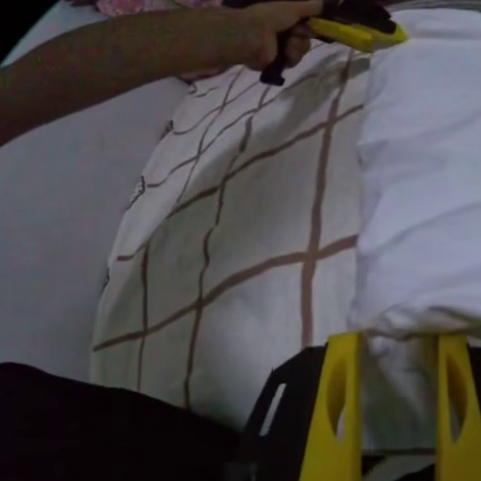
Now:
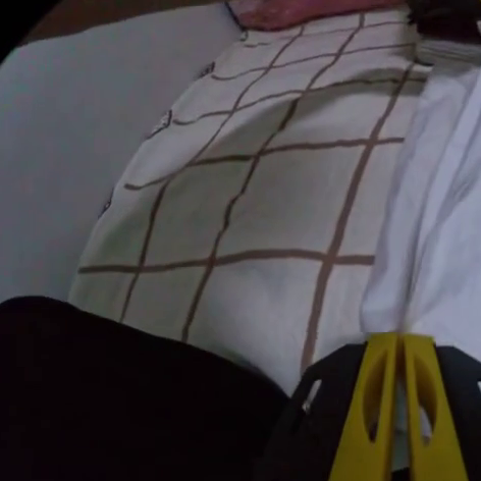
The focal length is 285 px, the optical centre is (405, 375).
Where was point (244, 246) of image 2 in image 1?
[224, 274]
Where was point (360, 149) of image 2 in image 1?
[320, 133]
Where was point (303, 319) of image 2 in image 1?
[293, 335]
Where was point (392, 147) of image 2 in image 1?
[353, 117]
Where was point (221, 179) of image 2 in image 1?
[196, 219]
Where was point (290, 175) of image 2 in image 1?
[256, 187]
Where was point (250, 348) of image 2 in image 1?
[247, 384]
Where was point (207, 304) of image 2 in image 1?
[202, 348]
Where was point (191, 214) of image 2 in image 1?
[176, 263]
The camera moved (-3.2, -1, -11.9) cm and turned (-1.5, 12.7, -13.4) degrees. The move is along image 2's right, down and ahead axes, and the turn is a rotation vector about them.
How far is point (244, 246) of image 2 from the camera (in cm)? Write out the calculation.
In image 1: (224, 274)
Lens distortion: too large to triangulate
Depth by eye ≈ 43.3 cm
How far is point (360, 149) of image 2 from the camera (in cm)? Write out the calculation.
In image 1: (320, 133)
Lens distortion: too large to triangulate
Depth by eye ≈ 43.6 cm
